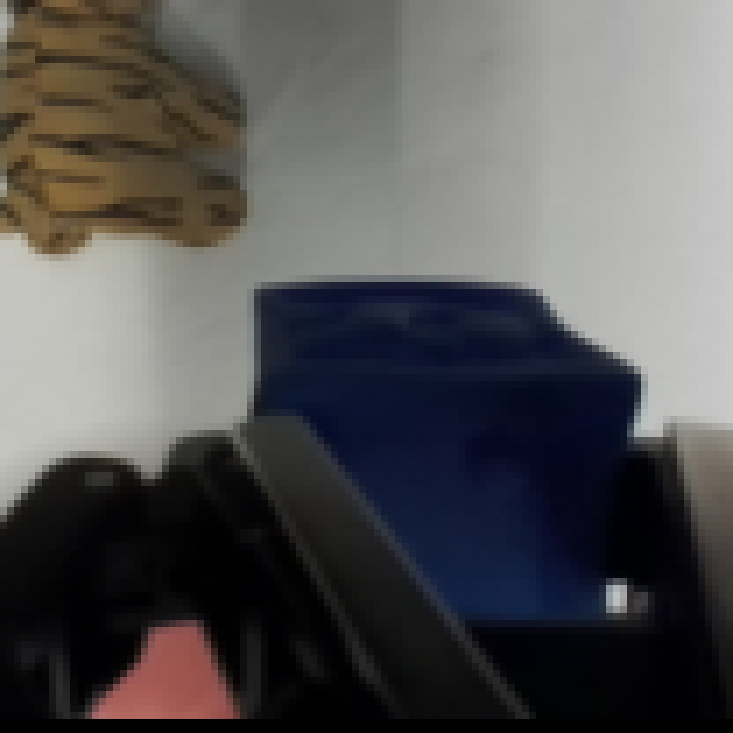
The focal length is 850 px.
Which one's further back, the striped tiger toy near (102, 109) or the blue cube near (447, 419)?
The striped tiger toy

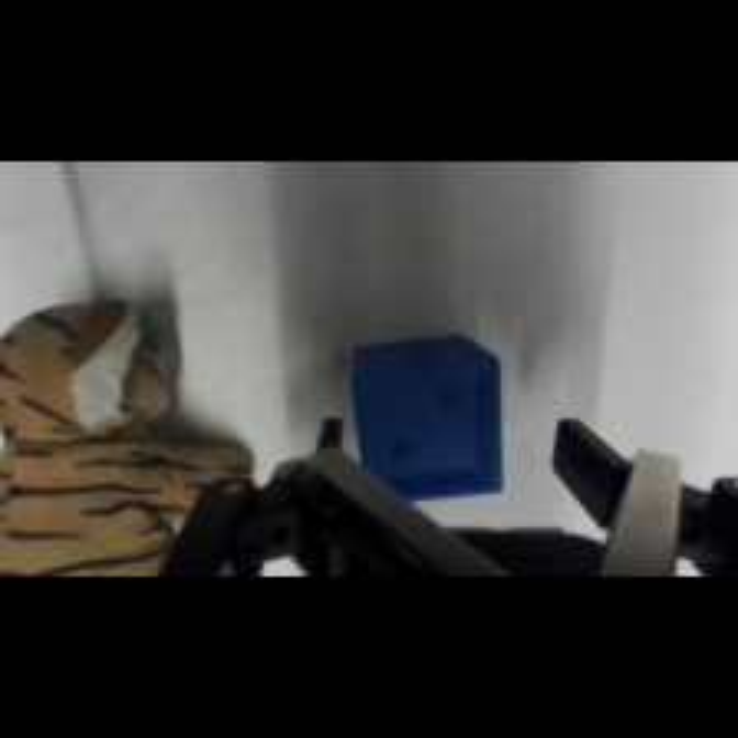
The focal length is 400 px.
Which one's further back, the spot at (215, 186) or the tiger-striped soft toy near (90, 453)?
The spot at (215, 186)

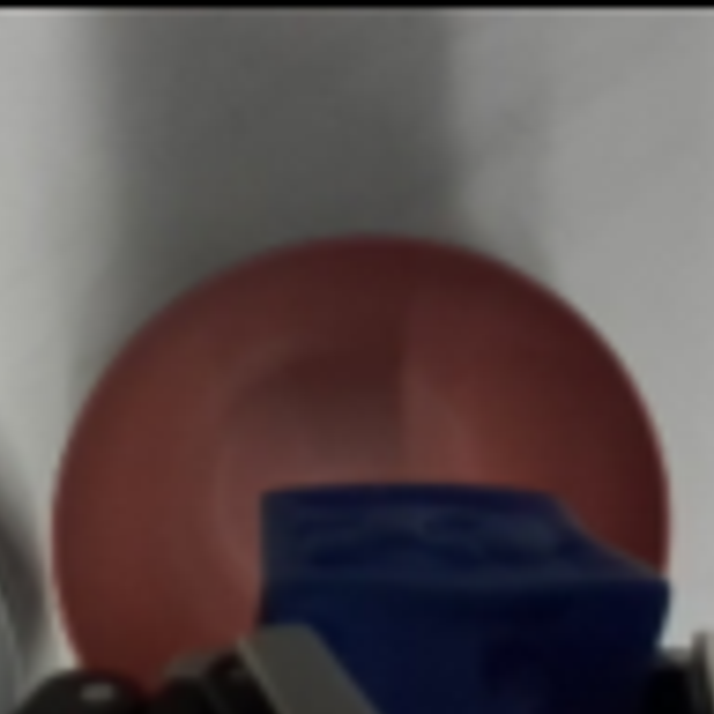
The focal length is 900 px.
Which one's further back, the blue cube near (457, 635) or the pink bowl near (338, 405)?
The pink bowl

